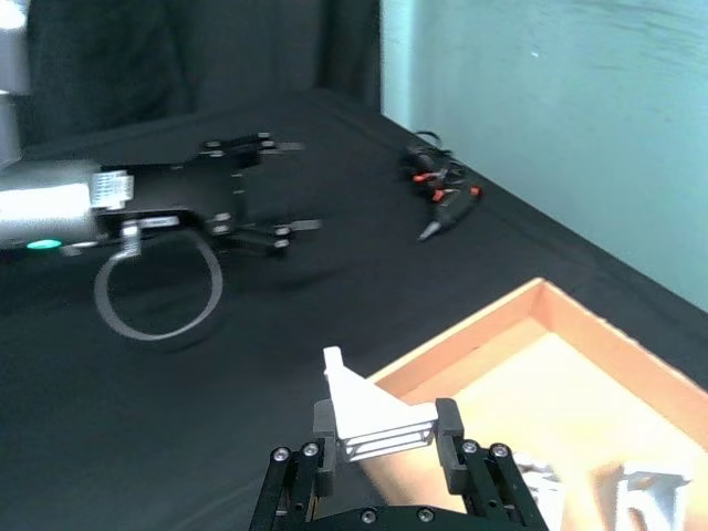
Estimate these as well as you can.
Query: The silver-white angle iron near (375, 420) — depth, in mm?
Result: About 151 mm
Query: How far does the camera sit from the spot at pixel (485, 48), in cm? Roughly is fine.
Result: About 83 cm
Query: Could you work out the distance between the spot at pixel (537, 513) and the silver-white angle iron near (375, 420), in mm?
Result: About 56 mm
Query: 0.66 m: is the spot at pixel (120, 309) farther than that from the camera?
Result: No
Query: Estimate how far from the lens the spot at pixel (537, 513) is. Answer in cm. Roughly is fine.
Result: About 11 cm
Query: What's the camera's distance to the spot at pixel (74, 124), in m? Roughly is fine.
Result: About 0.70 m
